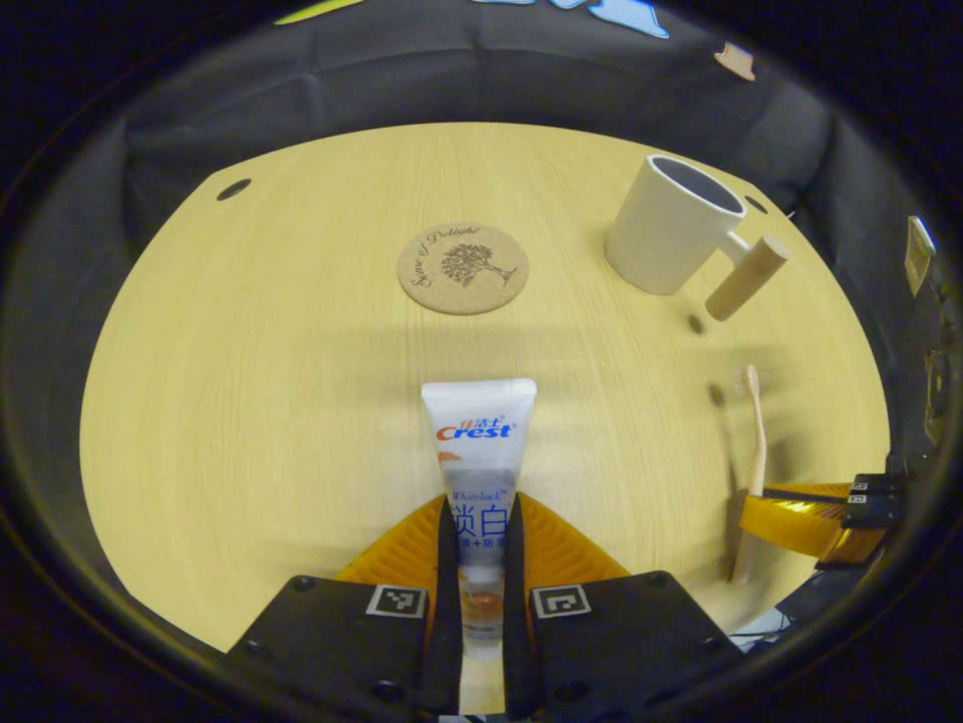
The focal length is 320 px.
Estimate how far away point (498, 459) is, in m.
0.117
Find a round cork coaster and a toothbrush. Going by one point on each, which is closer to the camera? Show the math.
Round cork coaster: at (461, 264), depth ≈ 23.6 cm
Toothbrush: at (750, 370), depth ≈ 16.7 cm
Comparison: 16.7 < 23.6
Closer to the camera: toothbrush
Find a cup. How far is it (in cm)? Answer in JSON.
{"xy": [679, 214], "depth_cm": 16.4}
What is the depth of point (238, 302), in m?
0.218
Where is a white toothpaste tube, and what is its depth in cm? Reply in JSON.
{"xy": [478, 410], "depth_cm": 11.6}
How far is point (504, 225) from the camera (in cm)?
26.7
